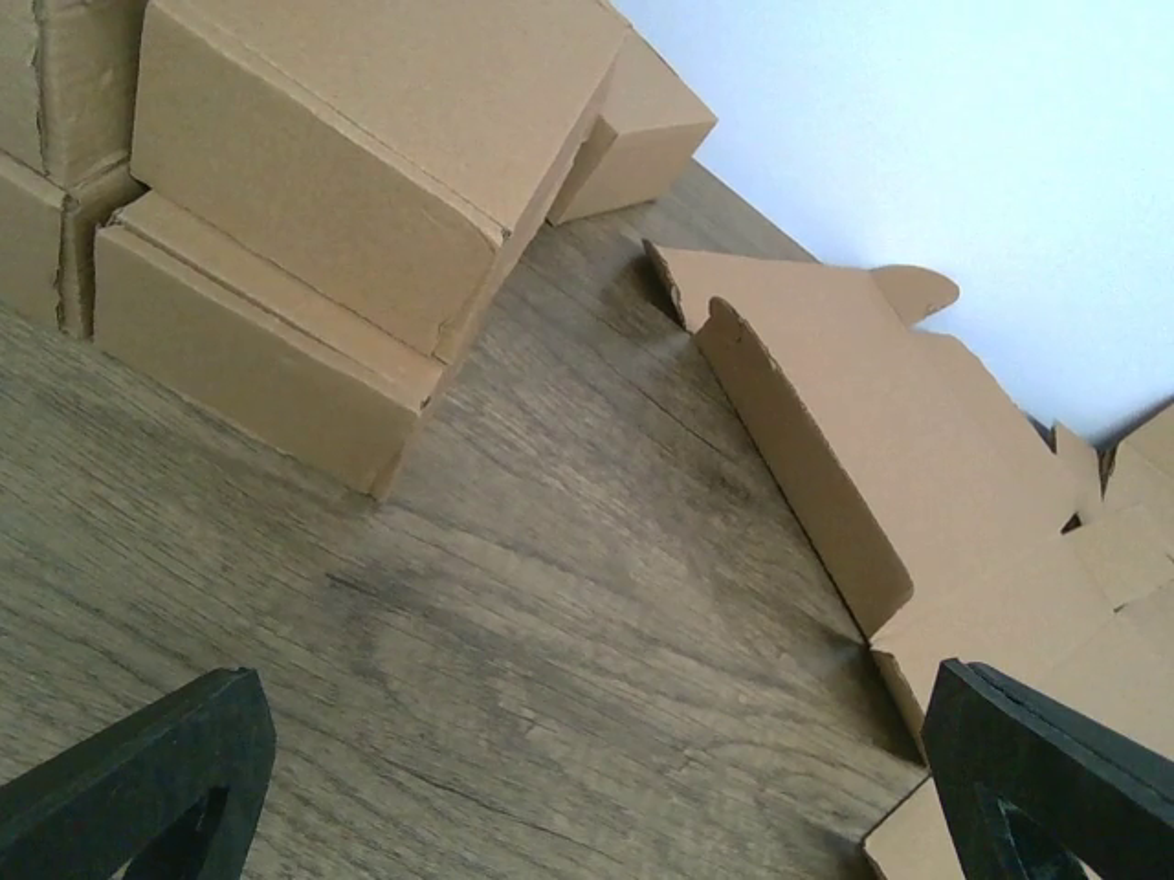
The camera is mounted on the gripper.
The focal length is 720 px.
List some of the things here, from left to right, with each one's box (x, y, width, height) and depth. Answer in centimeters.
- brown cardboard box: [0, 0, 147, 189], 15.7 cm
- brown cardboard box: [0, 154, 141, 183], 18.2 cm
- brown cardboard box: [95, 194, 349, 303], 19.0 cm
- brown cardboard box: [132, 0, 495, 361], 17.1 cm
- brown cardboard box: [548, 31, 169, 193], 35.7 cm
- brown cardboard box: [649, 246, 428, 392], 43.6 cm
- unfolded cardboard box: [649, 246, 525, 634], 42.1 cm

